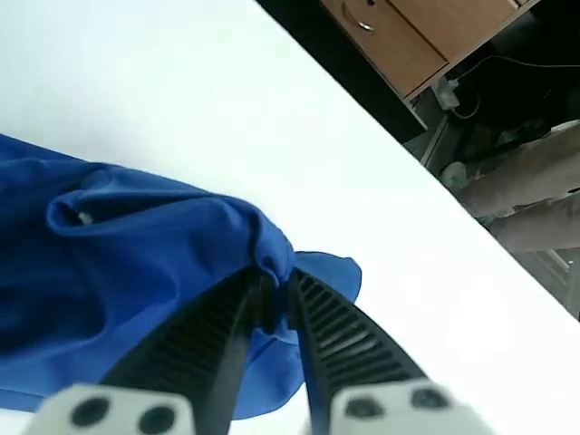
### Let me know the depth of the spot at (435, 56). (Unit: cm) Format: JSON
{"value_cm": 100.8}

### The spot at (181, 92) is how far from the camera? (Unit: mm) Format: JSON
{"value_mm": 281}

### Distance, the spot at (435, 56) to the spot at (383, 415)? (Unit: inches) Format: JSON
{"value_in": 42.4}

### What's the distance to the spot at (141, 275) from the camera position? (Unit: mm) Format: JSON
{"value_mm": 177}

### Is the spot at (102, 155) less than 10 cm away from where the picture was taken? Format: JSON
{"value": false}

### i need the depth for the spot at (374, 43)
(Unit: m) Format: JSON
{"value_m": 1.072}

